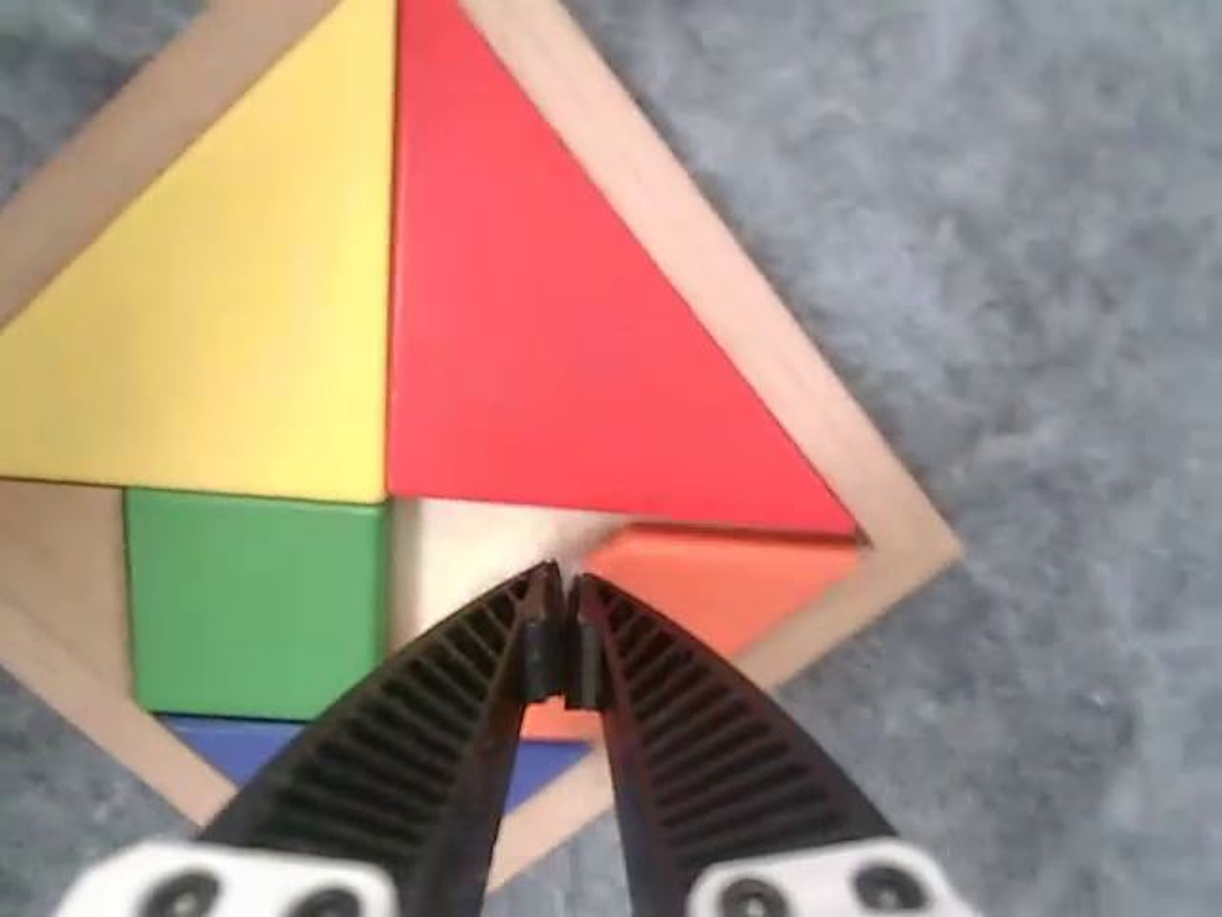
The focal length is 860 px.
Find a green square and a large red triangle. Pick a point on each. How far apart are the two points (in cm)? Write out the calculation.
Green square: at (256, 593), depth ≈ 12.6 cm
Large red triangle: at (558, 381), depth ≈ 12.1 cm
Difference across the image ≈ 5.4 cm
Depth difference = 12.6 − 12.1 = 0.5 cm
Straight-line distance = √(difference across the image² + depth difference²) = √(5.4² + 0.5²) = 5.4 cm
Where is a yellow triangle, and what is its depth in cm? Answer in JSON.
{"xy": [205, 352], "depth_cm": 11.6}
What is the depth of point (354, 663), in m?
0.129
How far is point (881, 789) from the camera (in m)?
0.151
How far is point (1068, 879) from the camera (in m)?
0.158
